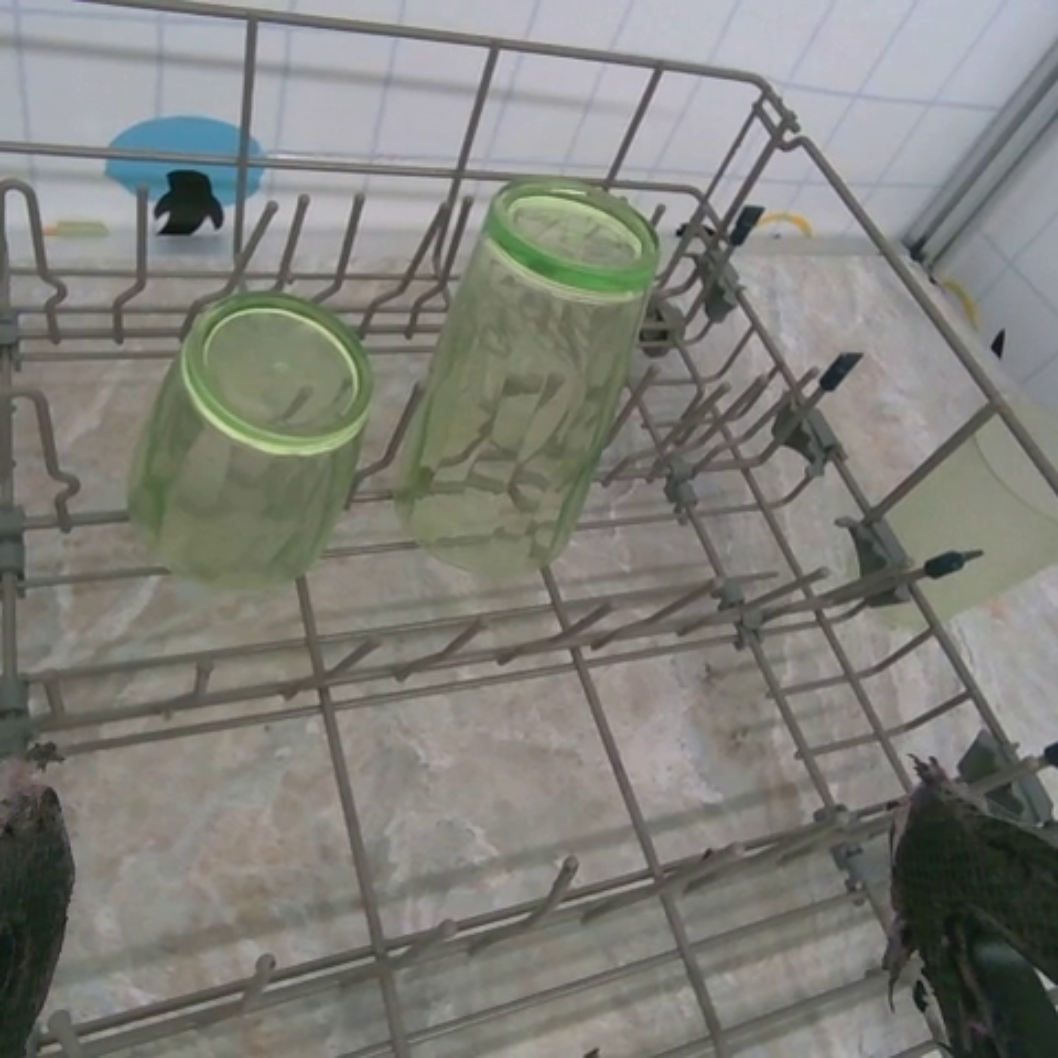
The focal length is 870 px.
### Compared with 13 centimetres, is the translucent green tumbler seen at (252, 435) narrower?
yes

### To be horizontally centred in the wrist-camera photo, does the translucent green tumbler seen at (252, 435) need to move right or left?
right

